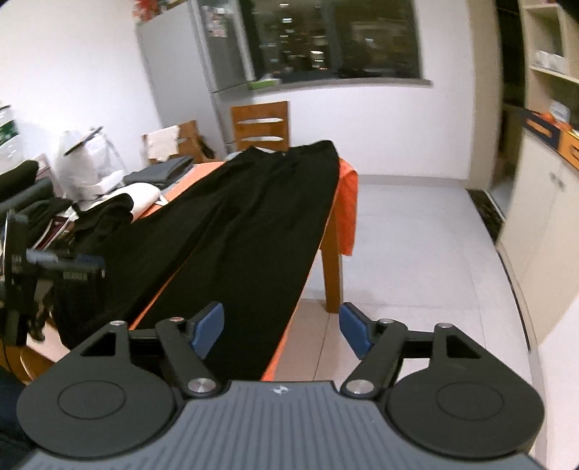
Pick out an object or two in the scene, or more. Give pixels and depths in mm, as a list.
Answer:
- orange-covered table (348, 202): 954 mm

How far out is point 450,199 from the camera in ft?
6.010

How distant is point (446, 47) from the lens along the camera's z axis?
1.269 meters

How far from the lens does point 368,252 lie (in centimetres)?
156.9

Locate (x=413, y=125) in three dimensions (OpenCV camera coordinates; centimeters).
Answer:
(100.6, -90.7, 176.2)

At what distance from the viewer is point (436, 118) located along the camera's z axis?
1648mm

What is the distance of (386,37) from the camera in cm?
144.3

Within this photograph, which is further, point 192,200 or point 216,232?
point 192,200

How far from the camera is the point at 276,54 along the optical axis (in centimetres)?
180.0

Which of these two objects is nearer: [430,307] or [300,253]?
[300,253]

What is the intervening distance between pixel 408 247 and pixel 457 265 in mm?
335

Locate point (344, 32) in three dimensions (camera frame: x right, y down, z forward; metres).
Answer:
(0.466, -1.584, 1.534)

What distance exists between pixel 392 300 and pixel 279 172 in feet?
2.962

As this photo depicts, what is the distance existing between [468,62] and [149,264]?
2.242 metres

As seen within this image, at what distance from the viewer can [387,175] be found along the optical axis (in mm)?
2115

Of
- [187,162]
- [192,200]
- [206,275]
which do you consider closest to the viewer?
[206,275]

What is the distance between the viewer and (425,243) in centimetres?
151.4

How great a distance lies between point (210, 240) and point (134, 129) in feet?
4.766
